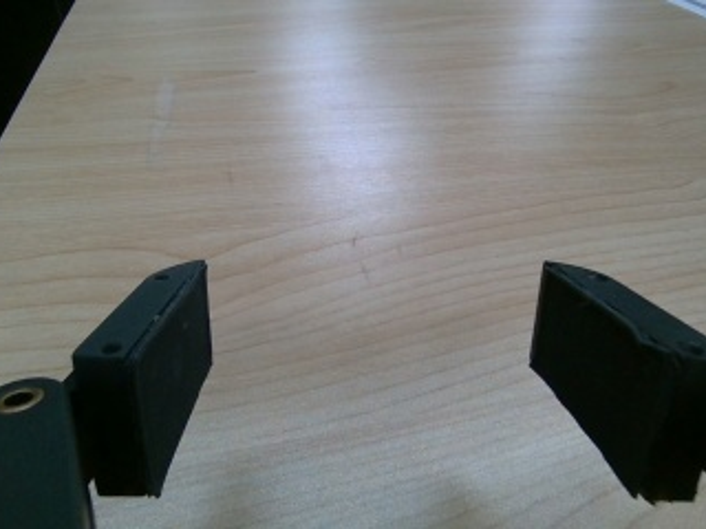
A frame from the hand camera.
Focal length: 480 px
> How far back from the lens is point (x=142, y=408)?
0.066 m
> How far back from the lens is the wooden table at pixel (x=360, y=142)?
0.233 m
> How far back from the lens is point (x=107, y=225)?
0.180 m
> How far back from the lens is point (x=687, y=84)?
0.301 m
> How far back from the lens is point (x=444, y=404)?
0.137 m
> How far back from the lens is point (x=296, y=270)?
0.170 m
